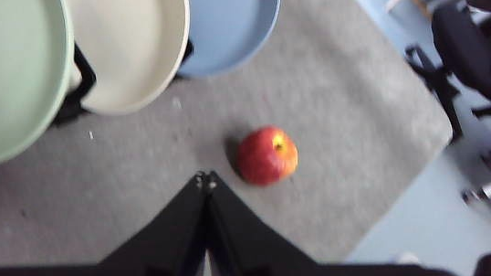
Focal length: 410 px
Please work out how wide the apple is. Use mm. No need to be exact. Return JSON. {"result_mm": 76}
How far does the apple lie from the point of view of this shot (mm)? No need to be exact. Return JSON. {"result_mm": 495}
